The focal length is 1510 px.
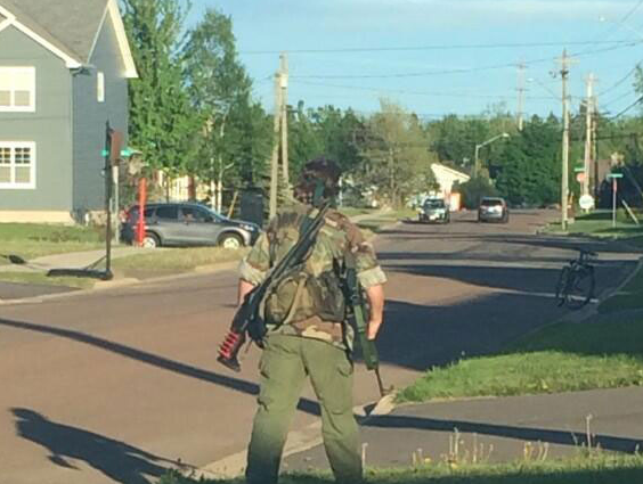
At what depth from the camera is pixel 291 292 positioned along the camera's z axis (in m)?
7.99

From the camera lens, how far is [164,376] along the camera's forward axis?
1589 cm

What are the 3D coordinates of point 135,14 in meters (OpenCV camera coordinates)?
(-8.56, -10.48, 69.32)

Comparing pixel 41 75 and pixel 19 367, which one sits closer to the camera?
pixel 19 367

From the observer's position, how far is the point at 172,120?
227ft

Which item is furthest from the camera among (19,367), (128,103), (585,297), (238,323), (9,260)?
(128,103)

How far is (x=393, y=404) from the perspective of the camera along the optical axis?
13.6 metres

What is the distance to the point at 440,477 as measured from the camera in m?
8.75

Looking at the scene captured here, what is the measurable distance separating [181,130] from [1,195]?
547 inches

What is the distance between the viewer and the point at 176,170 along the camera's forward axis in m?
70.0

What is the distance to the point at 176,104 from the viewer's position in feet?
227

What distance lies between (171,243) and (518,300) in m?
21.7

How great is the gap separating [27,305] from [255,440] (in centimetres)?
1808

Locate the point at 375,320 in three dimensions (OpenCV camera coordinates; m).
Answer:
(0.30, 0.43, 8.26)

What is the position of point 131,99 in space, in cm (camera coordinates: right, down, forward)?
(-881, -661, 7003)

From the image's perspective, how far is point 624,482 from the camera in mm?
7611

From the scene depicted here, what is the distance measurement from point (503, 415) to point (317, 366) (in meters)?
4.66

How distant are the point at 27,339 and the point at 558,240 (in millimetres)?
42329

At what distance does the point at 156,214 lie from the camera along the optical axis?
47.7 m

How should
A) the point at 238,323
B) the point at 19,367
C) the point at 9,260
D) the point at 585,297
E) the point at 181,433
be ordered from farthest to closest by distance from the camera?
the point at 9,260
the point at 585,297
the point at 19,367
the point at 181,433
the point at 238,323

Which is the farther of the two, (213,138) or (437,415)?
(213,138)

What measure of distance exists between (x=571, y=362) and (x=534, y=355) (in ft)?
2.43

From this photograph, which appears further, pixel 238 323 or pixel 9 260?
pixel 9 260
